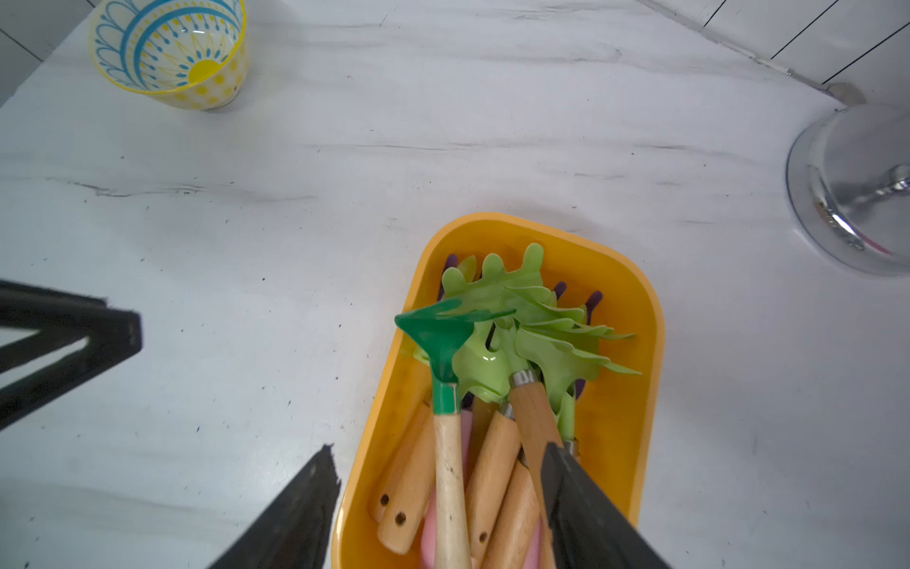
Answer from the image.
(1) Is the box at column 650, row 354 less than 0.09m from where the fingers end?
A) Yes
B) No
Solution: B) No
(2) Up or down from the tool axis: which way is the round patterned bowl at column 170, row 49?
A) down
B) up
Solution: B) up
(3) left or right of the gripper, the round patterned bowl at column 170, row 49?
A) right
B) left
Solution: B) left
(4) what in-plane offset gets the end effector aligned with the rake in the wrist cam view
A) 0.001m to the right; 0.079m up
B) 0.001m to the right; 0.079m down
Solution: B) 0.001m to the right; 0.079m down
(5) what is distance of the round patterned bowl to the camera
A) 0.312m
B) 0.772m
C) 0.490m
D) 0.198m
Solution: A) 0.312m
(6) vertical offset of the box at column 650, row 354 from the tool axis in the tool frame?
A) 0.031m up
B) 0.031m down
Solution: B) 0.031m down
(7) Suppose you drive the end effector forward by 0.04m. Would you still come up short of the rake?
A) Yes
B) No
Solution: A) Yes
